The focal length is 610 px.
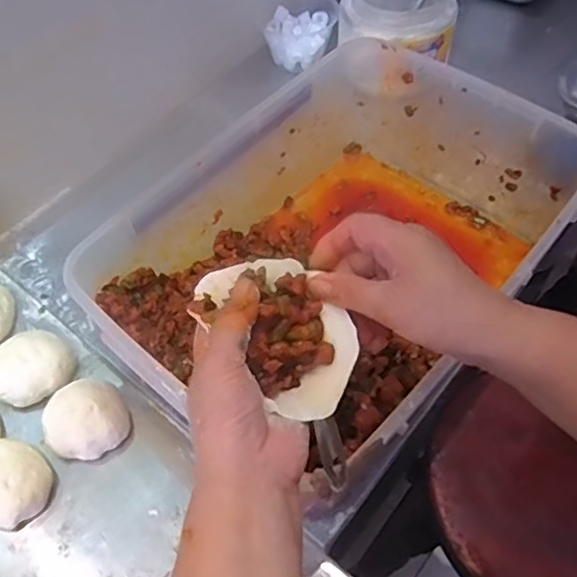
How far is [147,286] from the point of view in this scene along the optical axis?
22.31 inches

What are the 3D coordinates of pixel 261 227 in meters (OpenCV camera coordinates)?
(-0.031, -0.069, 0.685)

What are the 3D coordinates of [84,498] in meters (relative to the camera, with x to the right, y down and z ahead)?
(-0.183, 0.188, 0.538)

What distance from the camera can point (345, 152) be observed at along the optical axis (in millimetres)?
763

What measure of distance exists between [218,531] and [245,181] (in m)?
0.416

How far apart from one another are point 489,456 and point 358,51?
1.505 ft

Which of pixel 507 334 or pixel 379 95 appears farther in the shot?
pixel 379 95

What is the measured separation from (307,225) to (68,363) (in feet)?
0.976

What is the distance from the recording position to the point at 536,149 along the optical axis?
61.1 cm

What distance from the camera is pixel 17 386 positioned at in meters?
0.567

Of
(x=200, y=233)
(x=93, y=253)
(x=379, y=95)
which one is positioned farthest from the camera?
(x=379, y=95)

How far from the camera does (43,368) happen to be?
57.2 cm

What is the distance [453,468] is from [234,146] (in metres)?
0.397

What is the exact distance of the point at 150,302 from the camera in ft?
1.831

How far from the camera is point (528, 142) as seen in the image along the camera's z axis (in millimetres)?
614

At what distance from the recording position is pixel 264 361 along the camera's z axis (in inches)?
14.01

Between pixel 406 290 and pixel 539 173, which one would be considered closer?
pixel 406 290

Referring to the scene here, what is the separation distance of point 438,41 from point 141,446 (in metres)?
0.608

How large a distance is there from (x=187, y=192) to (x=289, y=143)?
0.484ft

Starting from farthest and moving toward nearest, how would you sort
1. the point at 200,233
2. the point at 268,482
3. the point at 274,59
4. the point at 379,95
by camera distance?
the point at 274,59 > the point at 379,95 > the point at 200,233 > the point at 268,482

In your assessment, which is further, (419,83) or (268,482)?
(419,83)

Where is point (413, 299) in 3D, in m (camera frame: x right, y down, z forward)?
(0.071, 0.006, 0.350)

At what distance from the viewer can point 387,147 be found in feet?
2.448
